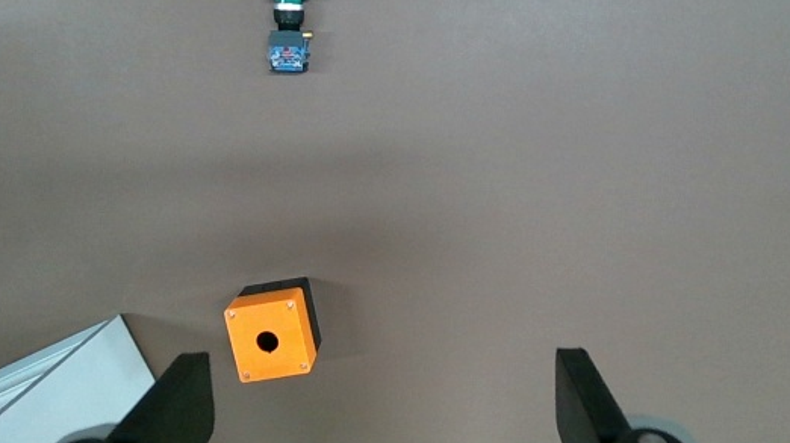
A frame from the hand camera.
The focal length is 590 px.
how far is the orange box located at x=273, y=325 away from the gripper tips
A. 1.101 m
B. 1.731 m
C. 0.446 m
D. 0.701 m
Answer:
C
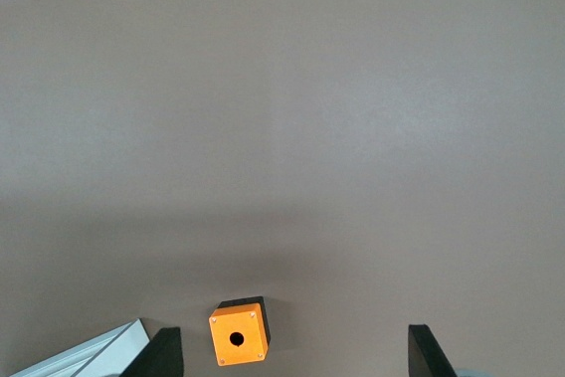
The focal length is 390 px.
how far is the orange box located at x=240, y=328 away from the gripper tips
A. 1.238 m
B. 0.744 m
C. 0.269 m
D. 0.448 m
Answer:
D
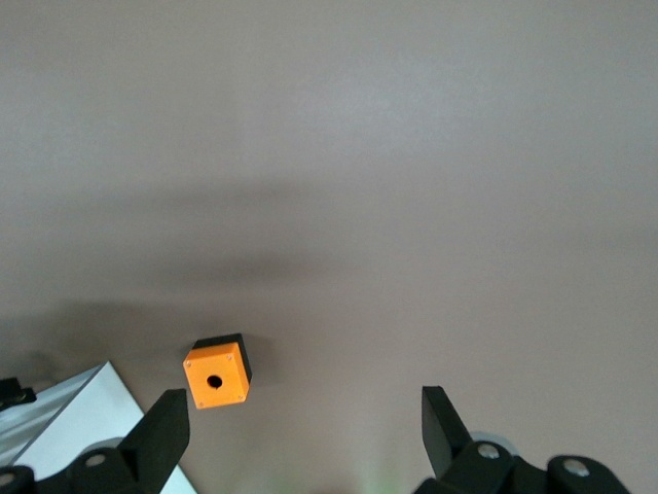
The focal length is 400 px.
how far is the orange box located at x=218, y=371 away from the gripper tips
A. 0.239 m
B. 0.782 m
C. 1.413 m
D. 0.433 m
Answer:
D
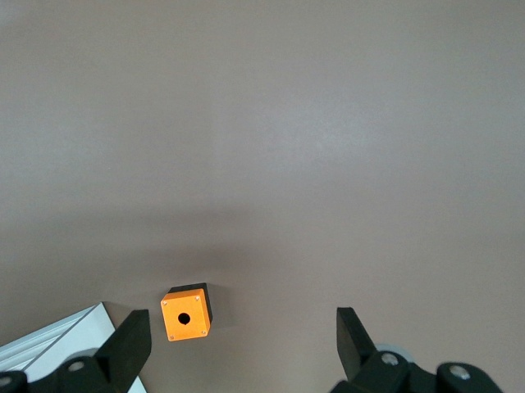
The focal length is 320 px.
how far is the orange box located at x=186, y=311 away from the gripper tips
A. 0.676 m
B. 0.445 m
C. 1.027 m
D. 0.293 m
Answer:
B
